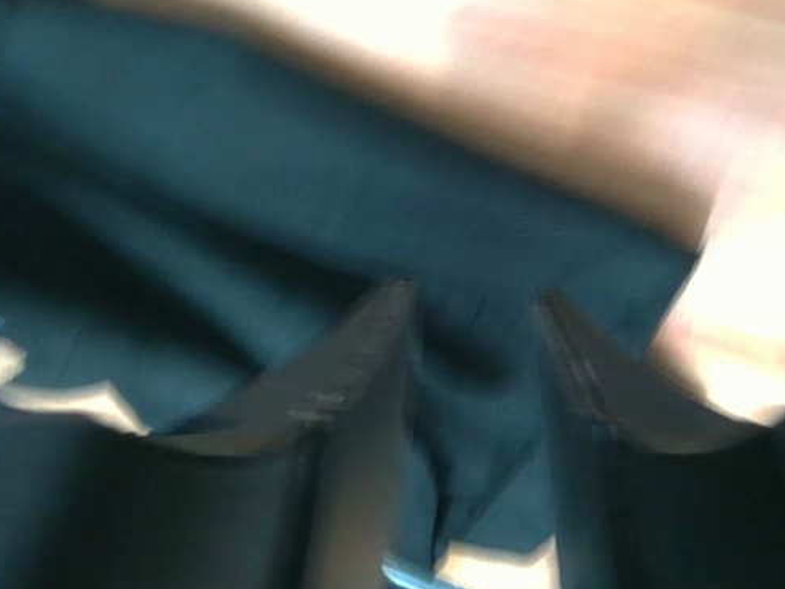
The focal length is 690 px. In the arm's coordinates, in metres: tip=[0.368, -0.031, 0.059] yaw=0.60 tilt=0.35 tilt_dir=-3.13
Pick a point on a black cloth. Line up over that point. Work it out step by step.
Black cloth: pixel (82, 166)
Where the gripper would land: (529, 157)
Offset right in the picture ≈ -0.159 m
Offset up in the picture ≈ -0.029 m
Picture right, in the arm's axes = (cos(yaw), sin(yaw)) = (cos(0.60), sin(0.60)) = (0.825, 0.565)
Picture up, in the arm's axes = (-sin(yaw), cos(yaw)) = (-0.565, 0.825)
Move = offset right × picture right + offset up × picture up = -0.159 × (0.825, 0.565) + (-0.029) × (-0.565, 0.825) = (-0.115, -0.114) m
New position = tip + move = (0.368, -0.031) + (-0.115, -0.114) = (0.253, -0.145) m
Distance to move = √((-0.115)² + (-0.114)²) = 0.162 m
Already lined up (within 0.02 m)? 0.162 ≥ 0.02, so no
